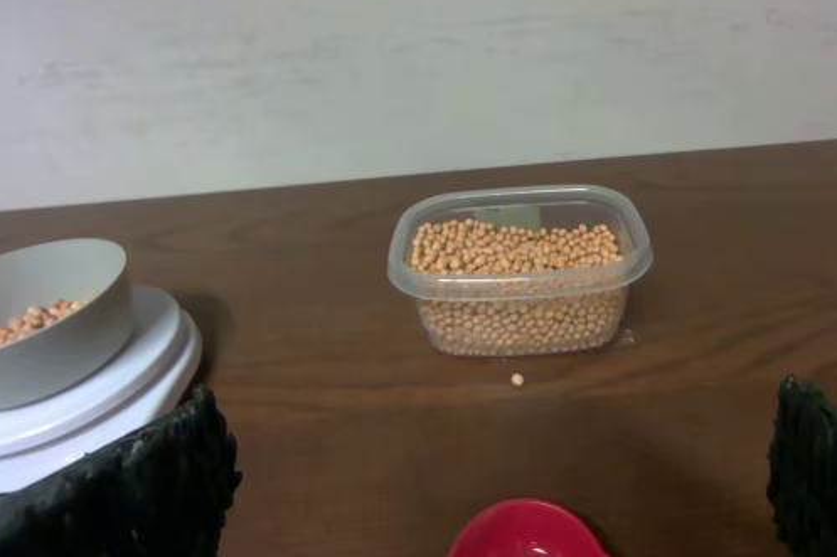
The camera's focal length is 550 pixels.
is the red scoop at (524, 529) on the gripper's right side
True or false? True.
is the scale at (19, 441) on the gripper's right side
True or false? False.
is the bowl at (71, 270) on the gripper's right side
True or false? False.
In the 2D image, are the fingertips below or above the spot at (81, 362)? Below.
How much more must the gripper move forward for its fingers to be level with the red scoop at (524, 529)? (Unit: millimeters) About 84 millimeters.
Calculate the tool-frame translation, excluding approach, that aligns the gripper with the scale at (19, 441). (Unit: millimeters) Left: 244 millimeters, down: 134 millimeters.
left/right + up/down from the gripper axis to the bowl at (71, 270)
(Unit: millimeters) Left: 275 millimeters, down: 86 millimeters.
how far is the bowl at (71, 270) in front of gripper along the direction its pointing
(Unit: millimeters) About 242 millimeters.
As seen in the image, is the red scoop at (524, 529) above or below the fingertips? Below.
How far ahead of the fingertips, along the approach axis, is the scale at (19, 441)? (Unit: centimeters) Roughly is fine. About 14 centimeters.
